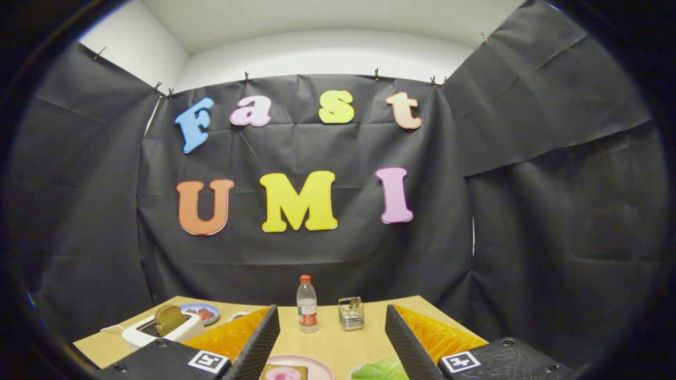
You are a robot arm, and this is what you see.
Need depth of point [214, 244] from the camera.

92.9 centimetres.

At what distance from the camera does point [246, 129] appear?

107.0 centimetres.

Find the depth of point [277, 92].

113.6 centimetres.

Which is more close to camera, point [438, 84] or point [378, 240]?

Point [378, 240].

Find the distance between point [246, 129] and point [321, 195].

56.7 centimetres.

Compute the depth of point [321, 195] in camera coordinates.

106.4 centimetres.

